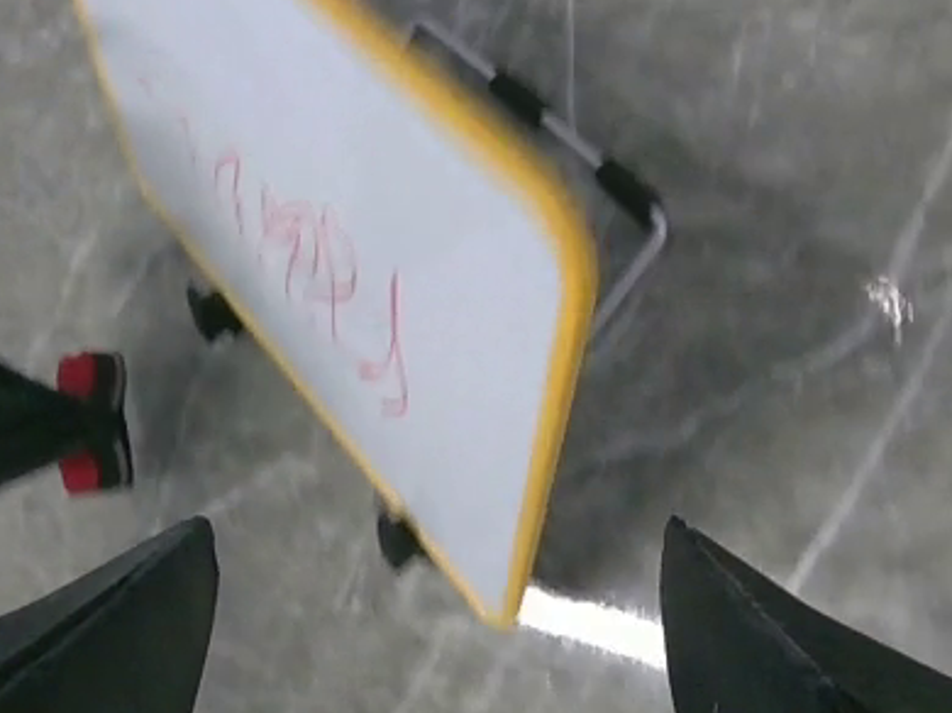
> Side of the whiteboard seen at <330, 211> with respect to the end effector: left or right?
left
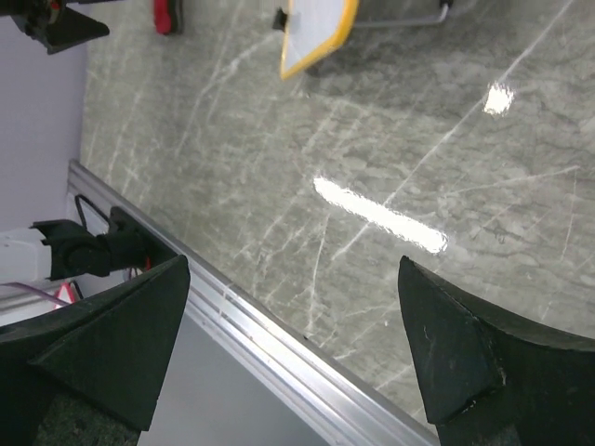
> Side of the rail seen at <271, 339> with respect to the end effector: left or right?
left
